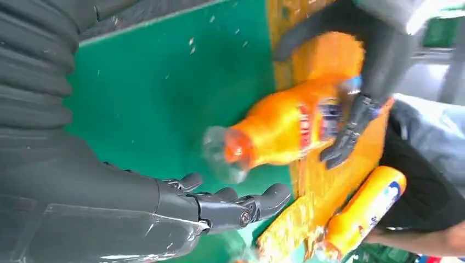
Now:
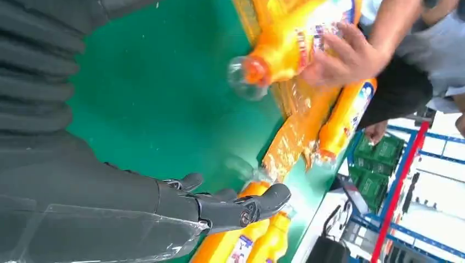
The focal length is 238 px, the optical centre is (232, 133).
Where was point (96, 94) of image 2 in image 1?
[91, 122]
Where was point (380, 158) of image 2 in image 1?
[388, 259]
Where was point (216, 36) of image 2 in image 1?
[246, 95]
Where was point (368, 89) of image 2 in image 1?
[395, 189]
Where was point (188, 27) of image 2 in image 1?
[219, 79]
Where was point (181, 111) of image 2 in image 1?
[182, 163]
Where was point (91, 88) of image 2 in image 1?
[88, 115]
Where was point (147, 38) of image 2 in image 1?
[170, 78]
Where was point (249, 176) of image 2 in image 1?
[238, 251]
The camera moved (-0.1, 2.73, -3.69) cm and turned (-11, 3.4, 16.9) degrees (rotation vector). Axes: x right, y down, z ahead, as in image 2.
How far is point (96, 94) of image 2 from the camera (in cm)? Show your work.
Match in image 1: (91, 122)
Lens distortion: small
Corrected for the turn = (91, 122) rotated by (11, -3.4, -16.9) degrees = (66, 121)
Disparity in x = 66 - 96 = -30 px
Pixels from centre = 66 - 232 = -166 px
Depth = (focal length * move right - pixels from centre * move ahead) / disparity = (238 * (-0.1) - (-166) * (-3.69)) / (-30) = (-23.8 - 612.54) / (-30) = -636.34 / (-30) = 21.2 cm
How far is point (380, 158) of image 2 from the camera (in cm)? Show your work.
Match in image 1: (388, 259)
Lens distortion: small
Corrected for the turn = (388, 259) rotated by (11, -3.4, -16.9) degrees = (381, 160)
Disparity in y = 160 - 158 = 2 px, too small to triangulate
Depth ~ 240.2 cm
